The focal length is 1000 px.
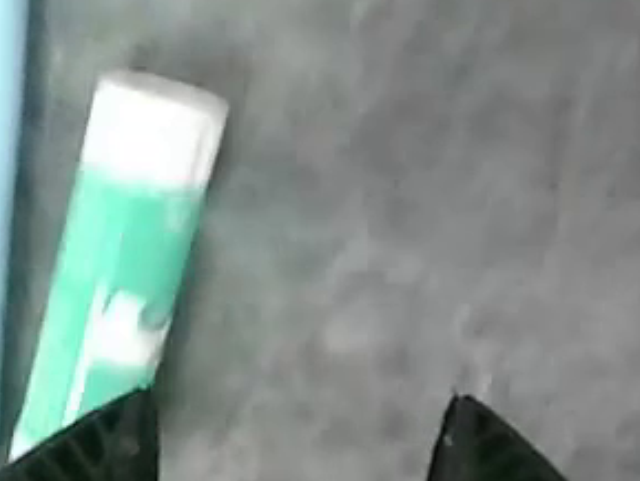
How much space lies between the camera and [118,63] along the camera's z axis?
0.522 ft

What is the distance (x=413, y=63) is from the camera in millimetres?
163

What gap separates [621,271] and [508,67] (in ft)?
0.133

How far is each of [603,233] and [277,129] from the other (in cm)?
5.8

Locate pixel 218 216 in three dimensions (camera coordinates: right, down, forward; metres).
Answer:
(-0.017, -0.004, 0.166)

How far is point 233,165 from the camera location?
165 millimetres

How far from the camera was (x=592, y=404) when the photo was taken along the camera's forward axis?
0.592 feet

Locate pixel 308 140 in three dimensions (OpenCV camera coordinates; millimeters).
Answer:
(-2, -16, 164)

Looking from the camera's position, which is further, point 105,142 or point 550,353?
point 550,353

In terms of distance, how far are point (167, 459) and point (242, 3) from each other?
0.081m

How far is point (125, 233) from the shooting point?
0.503 feet

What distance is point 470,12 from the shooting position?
0.530 feet

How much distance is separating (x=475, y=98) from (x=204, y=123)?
45 mm

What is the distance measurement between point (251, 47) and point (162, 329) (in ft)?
0.158

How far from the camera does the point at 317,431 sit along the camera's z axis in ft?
0.584

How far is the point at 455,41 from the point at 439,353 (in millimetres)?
53

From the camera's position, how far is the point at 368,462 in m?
0.180

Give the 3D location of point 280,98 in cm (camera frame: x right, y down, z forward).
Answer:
(-0.7, -2.3, 16.3)

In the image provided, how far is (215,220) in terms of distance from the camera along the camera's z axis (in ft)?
0.547
